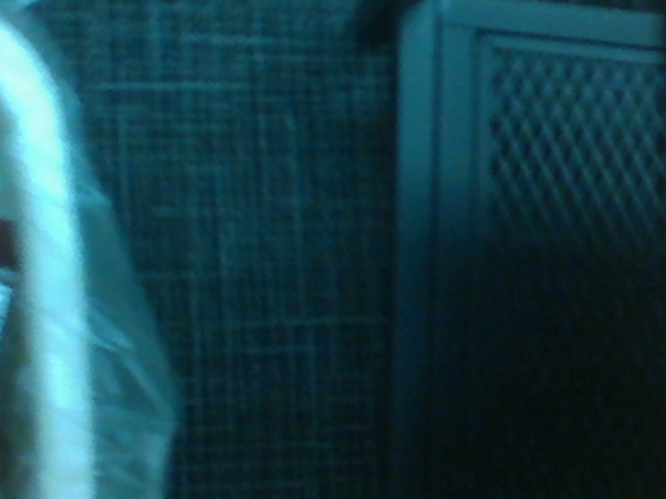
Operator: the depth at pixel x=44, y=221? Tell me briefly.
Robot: Pixel x=44, y=221 sits about 16.2 inches away.
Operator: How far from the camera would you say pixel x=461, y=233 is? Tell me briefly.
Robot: I'd estimate 29.2 inches.
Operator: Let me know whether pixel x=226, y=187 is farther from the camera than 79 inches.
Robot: No
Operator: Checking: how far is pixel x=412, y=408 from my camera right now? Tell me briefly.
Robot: It's 29.1 inches away.
